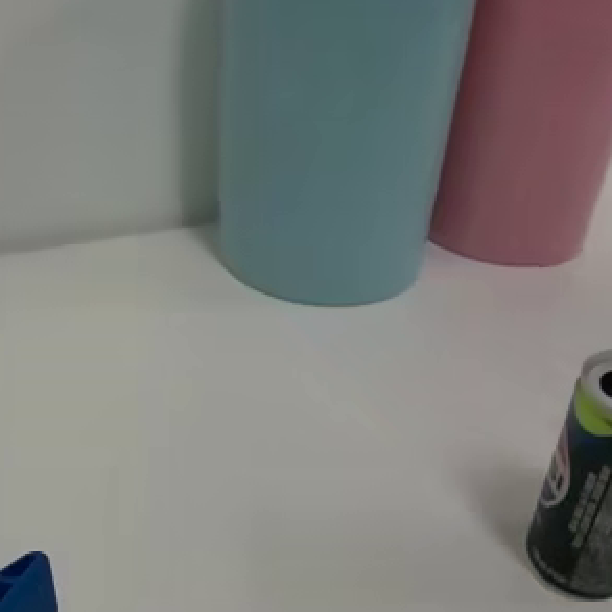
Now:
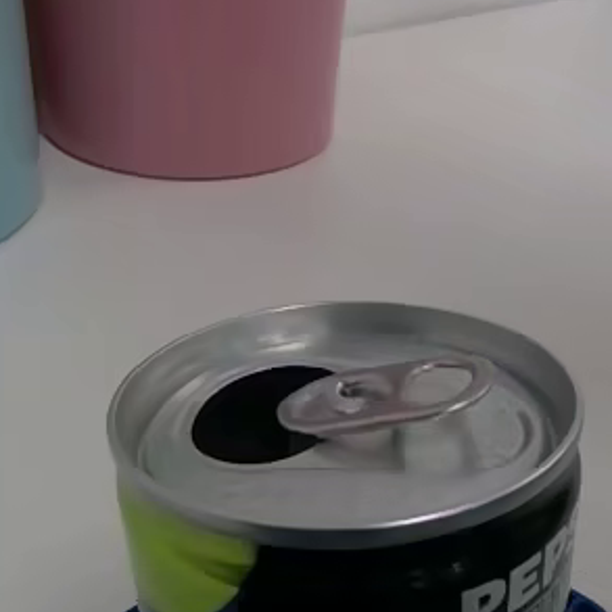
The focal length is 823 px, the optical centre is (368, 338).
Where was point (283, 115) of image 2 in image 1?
[562, 234]
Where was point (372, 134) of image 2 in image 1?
[609, 246]
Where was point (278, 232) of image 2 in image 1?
[555, 305]
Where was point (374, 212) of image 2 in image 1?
[611, 299]
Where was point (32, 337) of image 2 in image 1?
[436, 344]
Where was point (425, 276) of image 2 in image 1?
out of view
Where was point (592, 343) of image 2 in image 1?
out of view
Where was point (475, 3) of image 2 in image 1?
out of view
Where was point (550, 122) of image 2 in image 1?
out of view
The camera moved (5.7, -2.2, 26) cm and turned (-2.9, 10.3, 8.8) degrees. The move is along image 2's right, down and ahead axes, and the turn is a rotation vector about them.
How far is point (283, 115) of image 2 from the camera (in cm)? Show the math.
Match in image 1: (562, 234)
Lens distortion: small
With the camera's turn undone = (562, 234) rotated by (2.9, -10.3, -8.8) degrees = (391, 178)
Disparity in x = 391 − 283 = 108 px
Pixels from centre = 391 − 368 = 23 px
Depth = (focal length × move right − pixels from centre × move ahead) ÷ disparity = (823 × 5.7 − 23 × 26) ÷ 108 = (4691.1 − 598) ÷ 108 = 4093.1 ÷ 108 = 37.9 cm
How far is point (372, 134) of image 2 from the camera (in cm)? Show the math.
Match in image 1: (609, 246)
Lens distortion: small
With the camera's turn undone = (609, 246) rotated by (2.9, -10.3, -8.8) degrees = (437, 184)
Disparity in x = 437 − 372 = 65 px
Pixels from centre = 437 − 368 = 69 px
Depth = (focal length × move right − pixels from centre × move ahead) ÷ disparity = (823 × 5.7 − 69 × 26) ÷ 65 = (4691.1 − 1794) ÷ 65 = 2897.1 ÷ 65 = 44.6 cm
